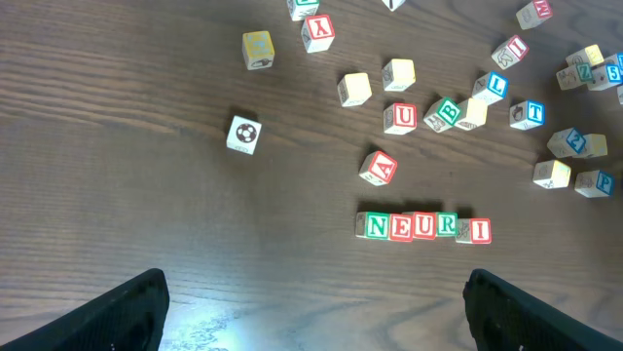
Q1. Tap the patterned cube near (552, 172) on its side nearest the yellow-faced cube near (353, 87). Does it scoot right or left as the camera sees it?
A. left
B. right
A1. B

Q2. Which way should a wrist camera swing, right or left, to re-center its view from the patterned cube near (552, 172) to the yellow-faced cube near (353, 87)?
A. right
B. left
A2. B

Q3. Cropping slivers off the image's lower edge, which object is lost sooner, the yellow-faced cube near (353, 87) or the patterned cube near (552, 172)?
A. the patterned cube
B. the yellow-faced cube
A3. A

